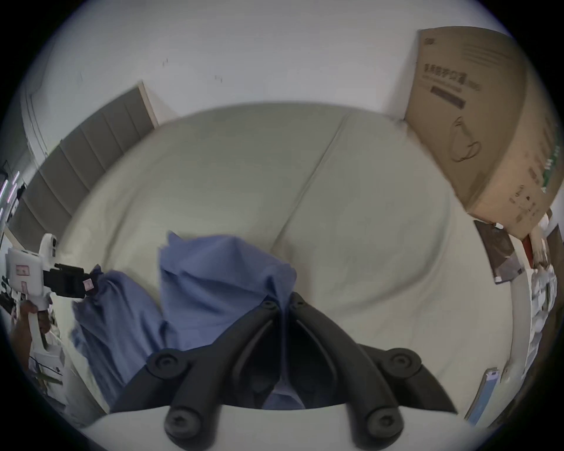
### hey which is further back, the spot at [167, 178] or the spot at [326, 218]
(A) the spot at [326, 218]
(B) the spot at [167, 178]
(B)

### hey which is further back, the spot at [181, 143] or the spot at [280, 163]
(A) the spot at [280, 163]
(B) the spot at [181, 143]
(B)

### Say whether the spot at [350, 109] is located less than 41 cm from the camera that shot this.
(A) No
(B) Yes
(A)

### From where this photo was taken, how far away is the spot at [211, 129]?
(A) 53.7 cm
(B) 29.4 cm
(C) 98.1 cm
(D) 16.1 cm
(A)

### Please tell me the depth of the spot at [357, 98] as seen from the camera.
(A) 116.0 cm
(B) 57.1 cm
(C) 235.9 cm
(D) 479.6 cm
(B)

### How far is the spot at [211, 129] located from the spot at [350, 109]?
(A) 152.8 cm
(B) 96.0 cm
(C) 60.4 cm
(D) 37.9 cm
(C)

